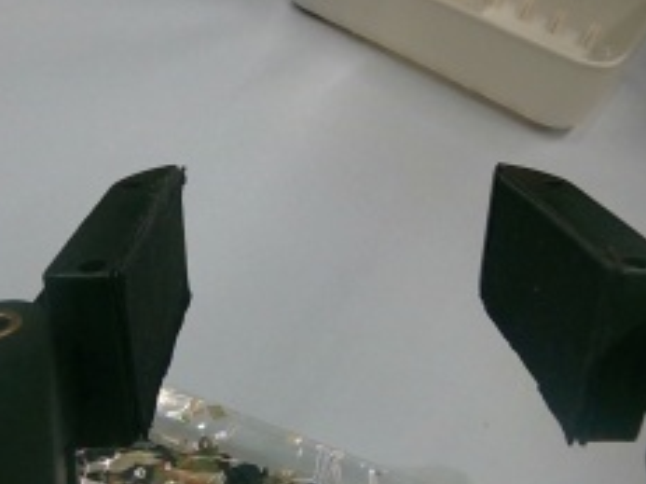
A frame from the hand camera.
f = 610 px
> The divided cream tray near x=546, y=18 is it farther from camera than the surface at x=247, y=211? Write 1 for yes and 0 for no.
1
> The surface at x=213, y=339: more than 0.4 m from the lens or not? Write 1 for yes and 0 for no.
0
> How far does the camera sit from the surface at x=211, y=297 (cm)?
Around 24.5 cm.
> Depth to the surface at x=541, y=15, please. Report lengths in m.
Roughly 0.449 m from the viewpoint.
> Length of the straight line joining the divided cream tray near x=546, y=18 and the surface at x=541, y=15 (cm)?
It comes to 0.5 cm.
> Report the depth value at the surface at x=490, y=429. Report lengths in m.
Maybe 0.228 m.
